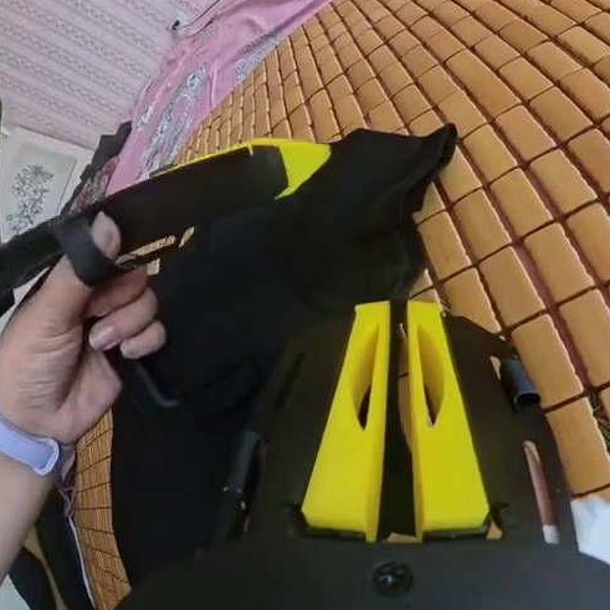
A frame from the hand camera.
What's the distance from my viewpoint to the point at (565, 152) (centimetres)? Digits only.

13

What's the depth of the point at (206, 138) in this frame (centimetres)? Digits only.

46

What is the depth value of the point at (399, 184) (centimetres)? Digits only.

19

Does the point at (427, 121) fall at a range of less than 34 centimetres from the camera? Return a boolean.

True

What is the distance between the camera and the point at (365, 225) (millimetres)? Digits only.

194

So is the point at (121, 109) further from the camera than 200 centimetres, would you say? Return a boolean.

False

